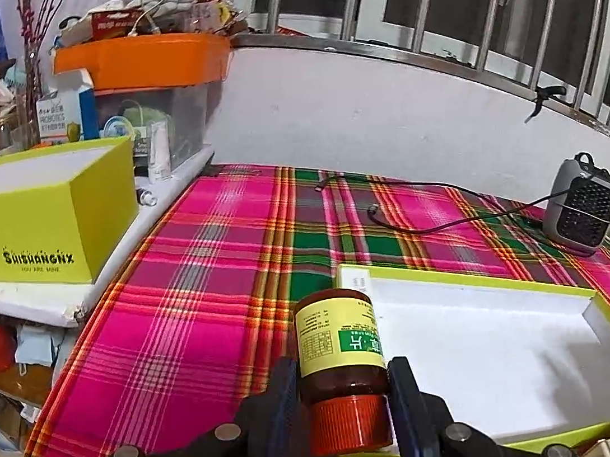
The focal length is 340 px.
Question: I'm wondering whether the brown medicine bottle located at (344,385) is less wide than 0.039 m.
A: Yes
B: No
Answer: A

